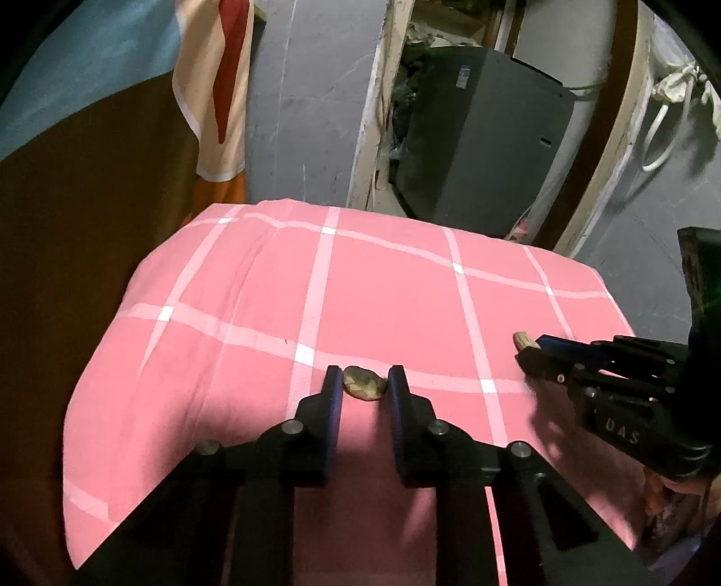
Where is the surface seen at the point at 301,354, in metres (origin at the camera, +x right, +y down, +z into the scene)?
(-0.028, 0.023, 0.125)

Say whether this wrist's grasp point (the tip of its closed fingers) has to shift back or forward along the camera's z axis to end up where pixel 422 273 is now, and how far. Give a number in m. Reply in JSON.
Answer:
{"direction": "forward", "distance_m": 0.063}

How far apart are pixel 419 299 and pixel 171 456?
16.0 cm

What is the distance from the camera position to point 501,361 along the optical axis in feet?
0.523

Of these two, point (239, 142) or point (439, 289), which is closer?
point (439, 289)

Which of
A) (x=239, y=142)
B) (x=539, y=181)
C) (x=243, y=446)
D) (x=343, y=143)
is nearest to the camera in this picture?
(x=243, y=446)

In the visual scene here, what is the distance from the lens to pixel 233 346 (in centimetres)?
11.4

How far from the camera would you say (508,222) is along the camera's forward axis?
1067 millimetres

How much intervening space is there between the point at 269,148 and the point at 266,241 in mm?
401

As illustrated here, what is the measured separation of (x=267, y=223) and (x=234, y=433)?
0.479ft

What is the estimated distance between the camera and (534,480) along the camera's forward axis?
0.052 meters

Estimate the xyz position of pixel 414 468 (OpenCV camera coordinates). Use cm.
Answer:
(1.4, 4.5, 6.5)

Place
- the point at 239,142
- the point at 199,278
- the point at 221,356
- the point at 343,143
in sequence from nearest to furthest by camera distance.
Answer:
the point at 221,356 → the point at 199,278 → the point at 239,142 → the point at 343,143

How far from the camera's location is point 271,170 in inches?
19.19

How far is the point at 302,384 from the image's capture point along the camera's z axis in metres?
0.116

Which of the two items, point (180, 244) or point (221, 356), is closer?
point (221, 356)

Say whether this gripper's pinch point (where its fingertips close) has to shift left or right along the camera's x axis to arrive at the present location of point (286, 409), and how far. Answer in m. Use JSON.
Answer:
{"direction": "left", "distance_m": 0.031}

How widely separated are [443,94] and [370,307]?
1.098m

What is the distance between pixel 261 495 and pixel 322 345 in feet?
0.280

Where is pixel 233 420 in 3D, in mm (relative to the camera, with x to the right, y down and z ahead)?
(-51, 46, 94)

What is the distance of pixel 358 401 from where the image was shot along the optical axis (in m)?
0.119

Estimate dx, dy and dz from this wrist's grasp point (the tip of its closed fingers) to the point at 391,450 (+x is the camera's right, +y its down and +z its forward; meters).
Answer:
(0.013, 0.028, -0.023)

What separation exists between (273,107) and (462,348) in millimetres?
501

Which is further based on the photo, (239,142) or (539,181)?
(539,181)

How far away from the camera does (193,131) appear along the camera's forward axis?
0.186 metres

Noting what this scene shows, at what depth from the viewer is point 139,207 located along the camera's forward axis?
150 millimetres

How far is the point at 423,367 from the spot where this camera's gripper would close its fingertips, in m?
0.035
